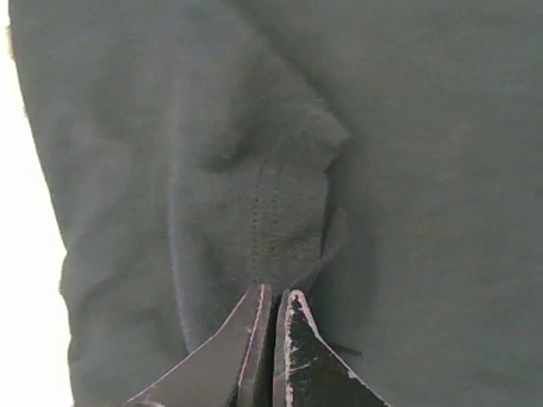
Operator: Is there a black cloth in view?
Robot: Yes.
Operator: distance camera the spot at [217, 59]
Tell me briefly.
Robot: Looks like 21.5 centimeters.
